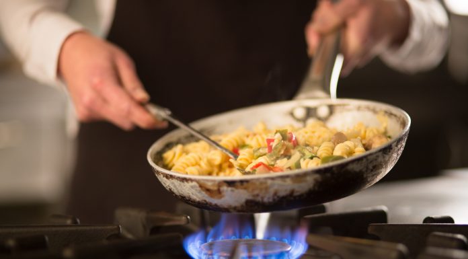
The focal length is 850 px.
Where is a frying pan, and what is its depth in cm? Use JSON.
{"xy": [290, 180], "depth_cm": 84.2}
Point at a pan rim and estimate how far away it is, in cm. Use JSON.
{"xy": [294, 171], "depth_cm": 83.9}
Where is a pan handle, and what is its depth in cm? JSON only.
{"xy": [323, 70], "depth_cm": 116.7}
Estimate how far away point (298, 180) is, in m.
0.84
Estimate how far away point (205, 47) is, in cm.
142.3
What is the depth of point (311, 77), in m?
1.17
